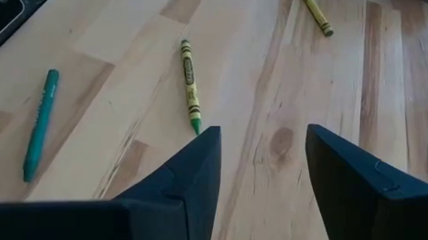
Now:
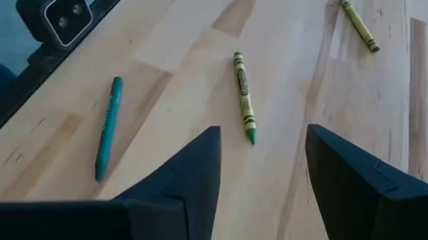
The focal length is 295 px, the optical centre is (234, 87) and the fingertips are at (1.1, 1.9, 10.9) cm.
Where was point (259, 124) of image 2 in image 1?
[204, 113]
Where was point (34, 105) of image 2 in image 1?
out of view
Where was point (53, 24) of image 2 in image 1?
out of view
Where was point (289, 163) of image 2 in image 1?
[237, 151]
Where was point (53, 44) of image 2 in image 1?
out of view
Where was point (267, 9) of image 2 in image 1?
out of view
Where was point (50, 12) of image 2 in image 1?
out of view
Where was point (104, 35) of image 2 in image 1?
[40, 25]
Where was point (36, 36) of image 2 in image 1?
out of view
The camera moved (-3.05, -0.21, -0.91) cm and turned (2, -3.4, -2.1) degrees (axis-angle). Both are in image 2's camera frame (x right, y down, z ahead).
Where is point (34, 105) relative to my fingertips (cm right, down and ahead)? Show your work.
Same point in image 1: out of view, so can't triangulate
Estimated depth ≈ 23.1 cm
Right of the camera = (x - centre x) * depth / focal length = (34 - 234) * 23.1 / 295 = -15.7 cm
Down from the camera = (y - centre y) * depth / focal length = (105 - 87) * 23.1 / 295 = 1.4 cm
From the fingertips = (right, down, depth) - fingertips = (-15.7, 1.4, 23.1) - (1.1, 1.9, 10.9) = (-16.8, -0.5, 12.2) cm
Between the fingers? no
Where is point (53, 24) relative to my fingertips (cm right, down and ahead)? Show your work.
Same point in image 1: out of view, so can't triangulate
Estimated depth ≈ 23.0 cm
Right of the camera ≈ -14.3 cm
Down from the camera ≈ -5.0 cm
From the fingertips = (right, down, depth) - fingertips = (-14.3, -5.0, 23.0) - (1.1, 1.9, 10.9) = (-15.4, -6.9, 12.1) cm
Between the fingers? no
